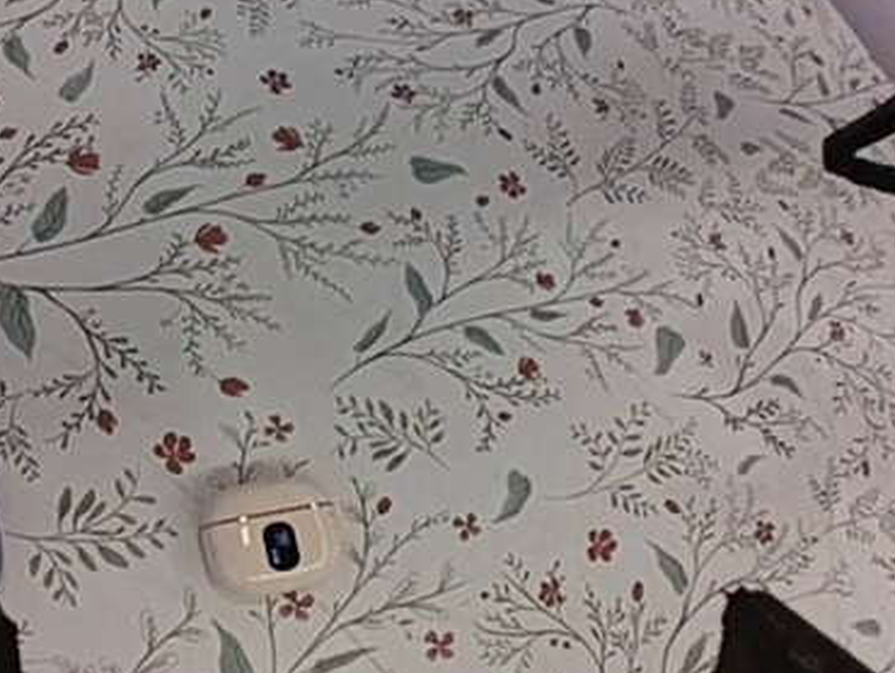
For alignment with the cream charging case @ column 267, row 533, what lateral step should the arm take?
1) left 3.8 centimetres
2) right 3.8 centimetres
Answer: 1
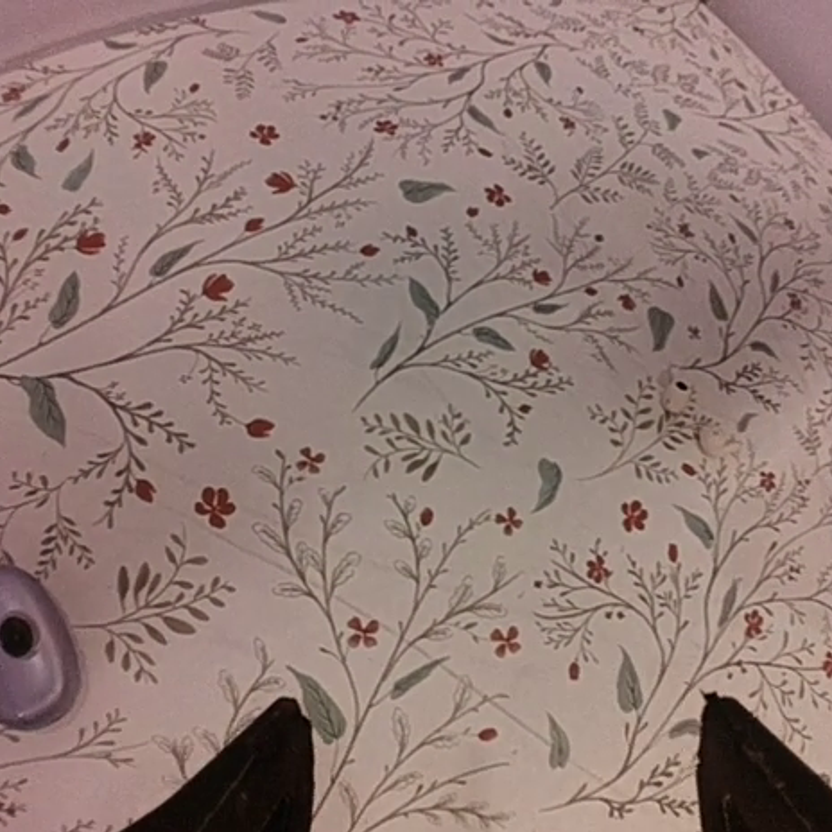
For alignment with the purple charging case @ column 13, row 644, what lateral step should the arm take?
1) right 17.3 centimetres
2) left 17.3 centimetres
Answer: 2
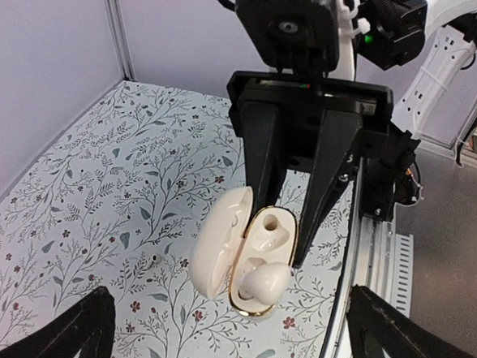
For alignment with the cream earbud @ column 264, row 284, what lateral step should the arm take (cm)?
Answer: right 1.1 centimetres
